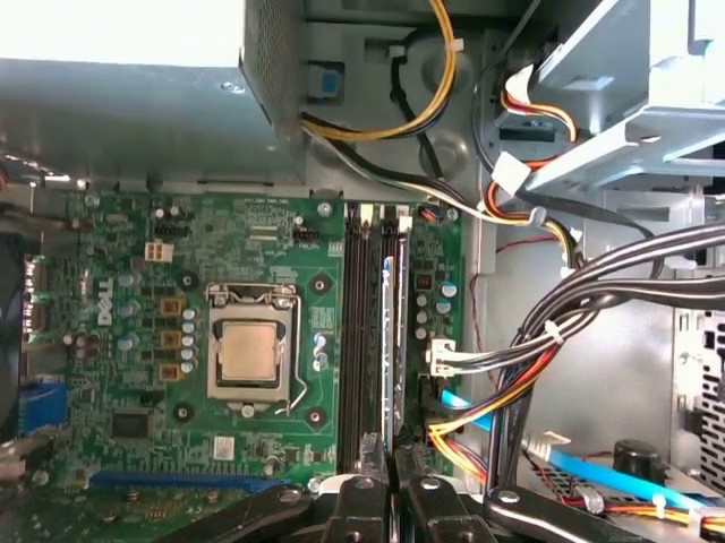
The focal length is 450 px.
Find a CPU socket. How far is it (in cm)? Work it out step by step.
Location: (255, 322)
Endpoints: (253, 284), (253, 405)
Apparent size = 405 − 284 = 121 px
True size ≈ 6.9 cm
Depth = focal length × true size ÷ apparent size = 450 × 6.9 ÷ 121 = 25.7 cm
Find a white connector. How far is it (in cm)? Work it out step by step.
Location: (438, 347)
Endpoints: (440, 375), (441, 338)
Apparent size = √((441 − 440)² + (375 − 338)²) = 37 px
True size ≈ 2.0 cm
Depth = focal length × true size ÷ apparent size = 450 × 2.0 ÷ 37 = 24.3 cm
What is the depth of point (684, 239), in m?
0.176
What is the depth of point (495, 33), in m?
0.265
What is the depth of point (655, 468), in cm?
23.5
